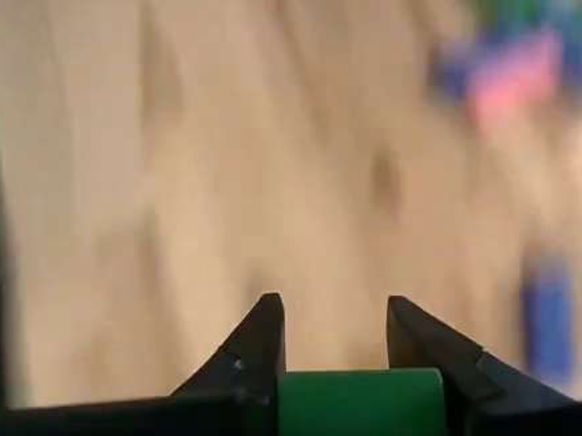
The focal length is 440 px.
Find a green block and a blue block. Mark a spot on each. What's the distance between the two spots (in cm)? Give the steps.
Green block: pixel (363, 427), depth ≈ 5.9 cm
Blue block: pixel (547, 292), depth ≈ 27.5 cm
Gap across the image ≈ 14.1 cm
Depth gap = 27.5 - 5.9 = 21.6 cm
Straight-line distance = sqrt(gap across the image^2 + depth gap^2) = sqrt(14.1^2 + 21.6^2) = 25.8 cm
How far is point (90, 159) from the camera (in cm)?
29.3
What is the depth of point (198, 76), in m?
0.313
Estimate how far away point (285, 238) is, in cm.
28.1
